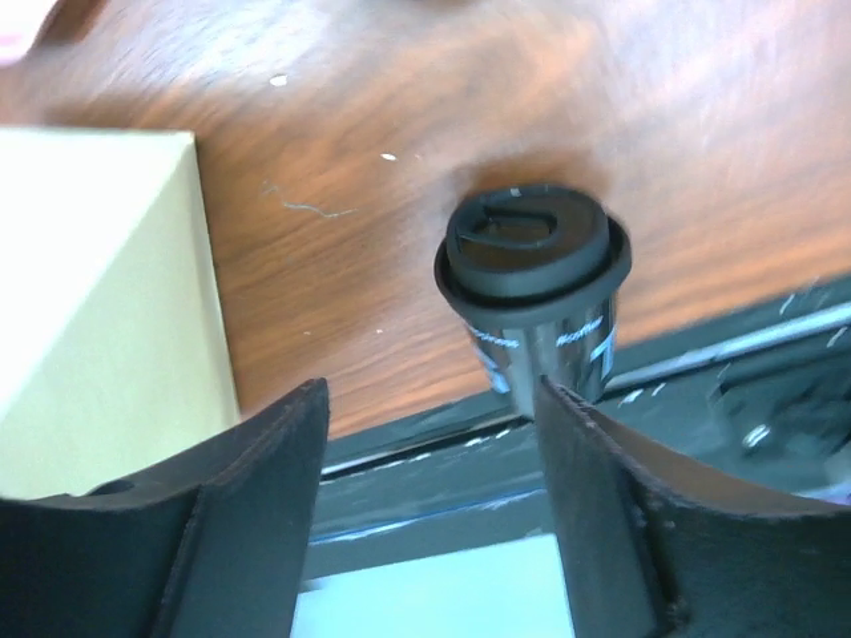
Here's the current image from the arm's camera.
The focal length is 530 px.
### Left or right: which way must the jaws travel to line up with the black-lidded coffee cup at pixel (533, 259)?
right

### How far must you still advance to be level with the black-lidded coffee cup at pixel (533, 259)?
approx. 8.1 centimeters

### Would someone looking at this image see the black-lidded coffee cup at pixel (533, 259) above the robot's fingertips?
yes

